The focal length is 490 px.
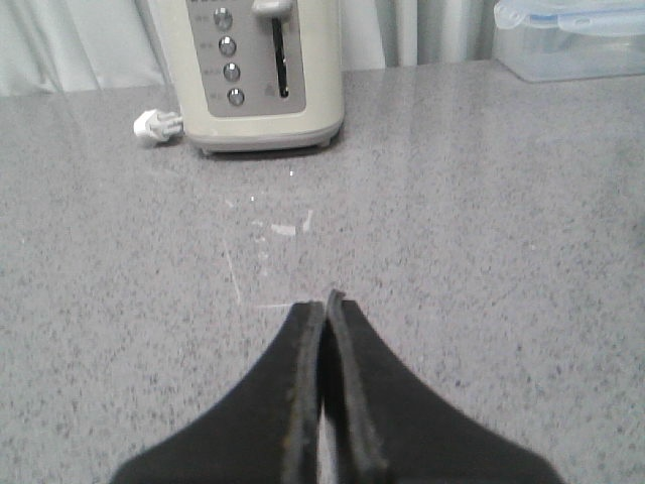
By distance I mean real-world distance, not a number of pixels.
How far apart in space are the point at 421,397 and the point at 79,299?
0.936 feet

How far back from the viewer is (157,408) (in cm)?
23.8

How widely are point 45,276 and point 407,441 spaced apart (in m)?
0.329

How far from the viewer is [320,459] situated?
21.0 centimetres

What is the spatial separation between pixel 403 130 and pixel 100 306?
1.041ft

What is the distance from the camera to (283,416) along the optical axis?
0.232 feet

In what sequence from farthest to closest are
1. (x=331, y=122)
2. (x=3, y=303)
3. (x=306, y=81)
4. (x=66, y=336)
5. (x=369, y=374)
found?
(x=331, y=122)
(x=306, y=81)
(x=3, y=303)
(x=66, y=336)
(x=369, y=374)

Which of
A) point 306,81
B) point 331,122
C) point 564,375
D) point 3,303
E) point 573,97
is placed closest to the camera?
point 564,375

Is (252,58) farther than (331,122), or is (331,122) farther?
(331,122)

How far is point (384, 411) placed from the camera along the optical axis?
0.234 feet

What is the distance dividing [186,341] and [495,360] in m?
0.163

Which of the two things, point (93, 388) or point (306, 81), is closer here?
point (93, 388)

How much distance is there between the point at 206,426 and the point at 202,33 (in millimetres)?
371

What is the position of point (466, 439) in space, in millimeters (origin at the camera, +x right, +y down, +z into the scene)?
(19, 29, 65)

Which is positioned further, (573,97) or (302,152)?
(573,97)

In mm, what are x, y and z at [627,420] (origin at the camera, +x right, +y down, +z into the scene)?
(133, 88, 217)

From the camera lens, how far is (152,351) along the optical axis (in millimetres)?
268

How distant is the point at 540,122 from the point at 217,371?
39.1cm

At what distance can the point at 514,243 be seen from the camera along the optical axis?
0.326 m

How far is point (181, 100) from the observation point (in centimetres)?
43.0

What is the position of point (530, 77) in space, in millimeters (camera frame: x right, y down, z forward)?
(238, -164, 572)

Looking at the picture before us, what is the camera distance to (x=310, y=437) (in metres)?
0.075

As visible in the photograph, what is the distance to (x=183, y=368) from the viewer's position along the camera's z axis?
0.844 ft
